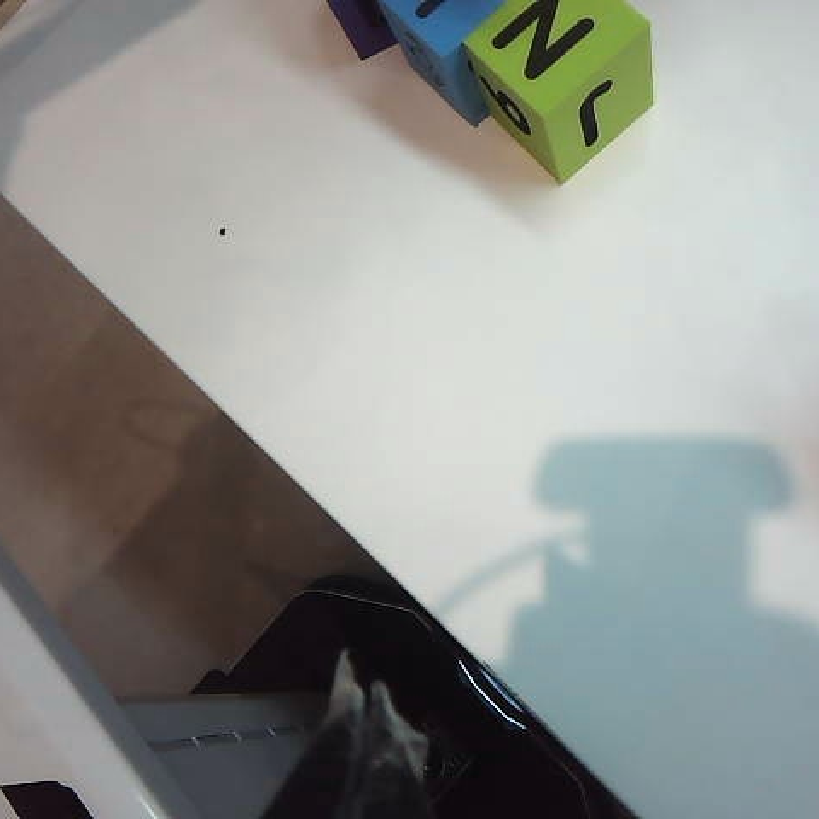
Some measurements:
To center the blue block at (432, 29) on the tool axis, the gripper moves 2 mm right and 48 mm up.
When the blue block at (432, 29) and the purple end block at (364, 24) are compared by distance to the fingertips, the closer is the blue block.
